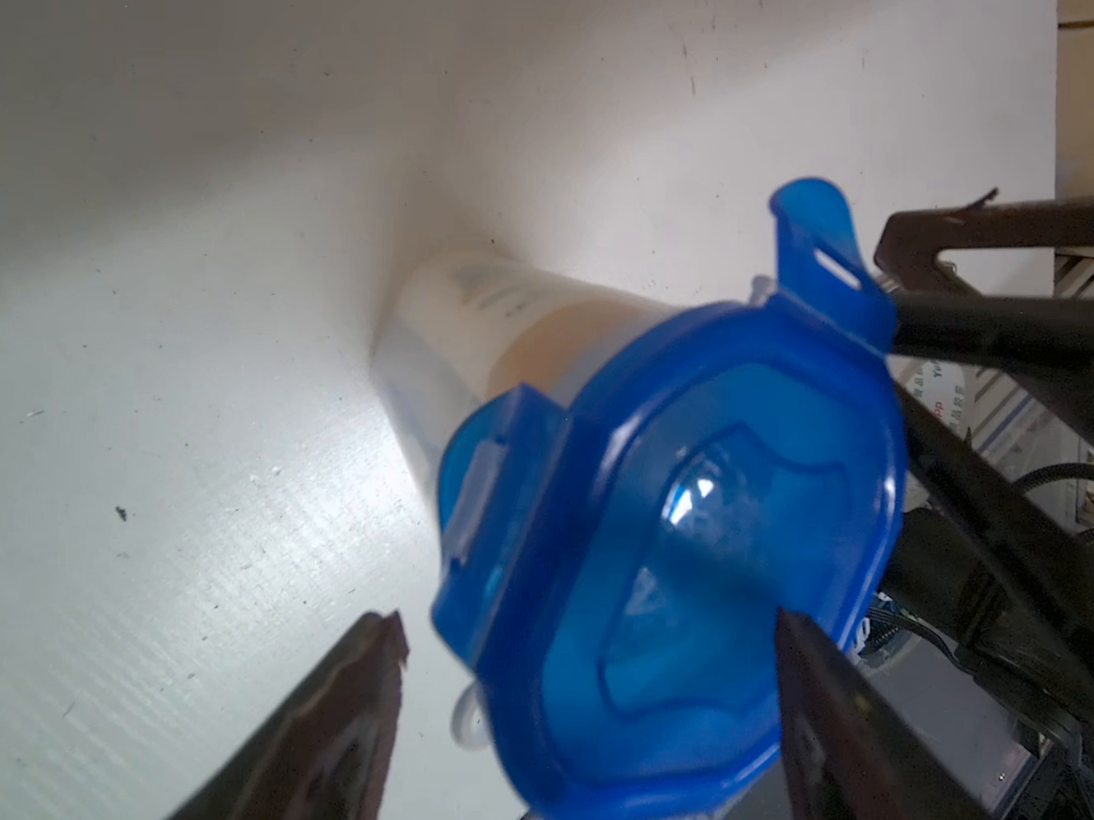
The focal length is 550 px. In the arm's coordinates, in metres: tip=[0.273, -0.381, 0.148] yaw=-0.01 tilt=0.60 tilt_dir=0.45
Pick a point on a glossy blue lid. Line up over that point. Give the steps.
Glossy blue lid: at (668, 520)
Going straight down, the gripper lands at: (584, 639)
Gap right in the picture ≈ 0.009 m
Gap up in the picture ≈ 0.024 m
Picture right, in the arm's axes = (cos(yaw), sin(yaw)) = (cos(-0.01), sin(-0.01)) = (1.000, -0.010)
Picture up, in the arm's axes = (-sin(yaw), cos(yaw)) = (0.010, 1.000)
Move = gap right × picture right + gap up × picture up = 0.009 × (1.000, -0.010) + 0.024 × (0.010, 1.000) = (0.009, 0.024) m
Goal = tip + move = (0.273, -0.381) + (0.009, 0.024) = (0.282, -0.357) m
Length of the move = √(0.009² + 0.024²) = 0.026 m
Lined up already (within 0.02 m)? 0.026 ≥ 0.02, so no
